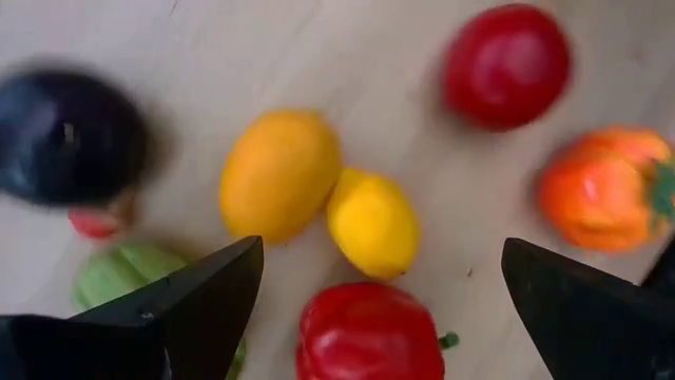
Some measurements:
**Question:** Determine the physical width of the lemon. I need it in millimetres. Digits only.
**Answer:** 57

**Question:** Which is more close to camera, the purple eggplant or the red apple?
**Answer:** purple eggplant

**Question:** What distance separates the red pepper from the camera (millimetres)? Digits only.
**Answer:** 173

